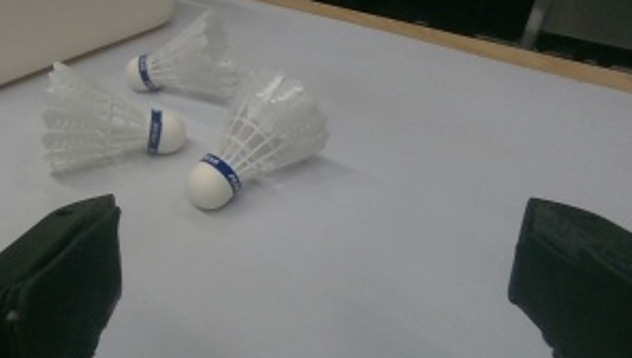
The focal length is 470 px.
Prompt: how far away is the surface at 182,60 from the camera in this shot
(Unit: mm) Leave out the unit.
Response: 321

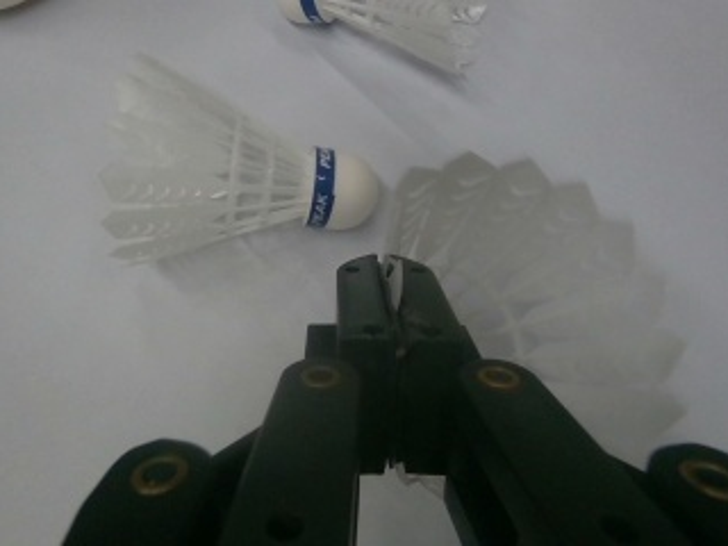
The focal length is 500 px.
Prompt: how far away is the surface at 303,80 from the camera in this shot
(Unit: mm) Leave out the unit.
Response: 196

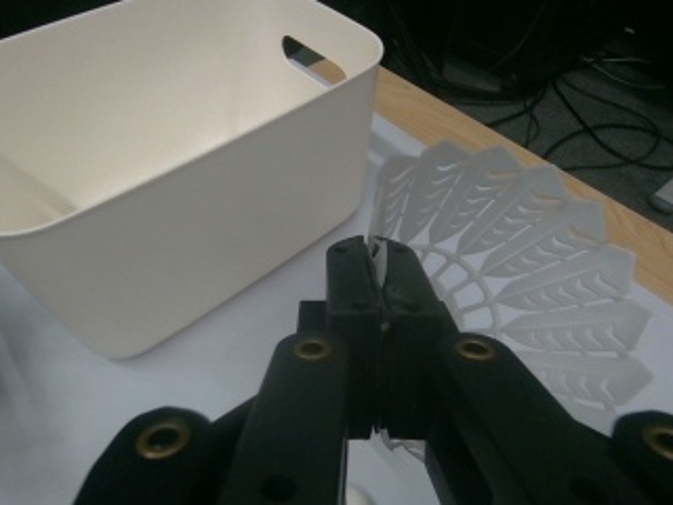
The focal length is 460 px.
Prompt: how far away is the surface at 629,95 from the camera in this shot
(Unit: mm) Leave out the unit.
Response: 1650

